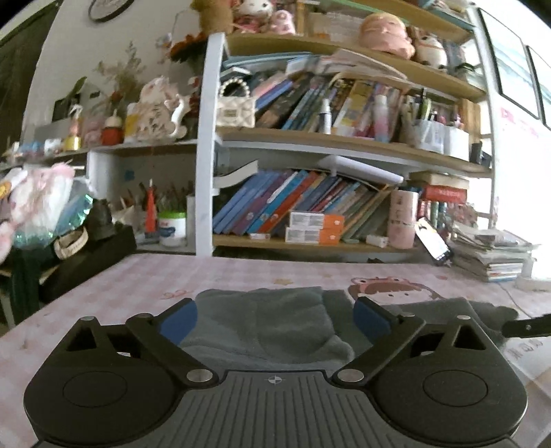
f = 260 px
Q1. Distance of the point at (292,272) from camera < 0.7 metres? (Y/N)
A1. Y

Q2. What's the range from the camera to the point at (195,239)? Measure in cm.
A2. 68.6

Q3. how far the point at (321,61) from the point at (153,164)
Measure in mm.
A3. 677

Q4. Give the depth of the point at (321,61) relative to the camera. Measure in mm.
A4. 569

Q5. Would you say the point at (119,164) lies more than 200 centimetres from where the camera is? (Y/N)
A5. N

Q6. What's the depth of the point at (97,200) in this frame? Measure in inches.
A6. 19.7

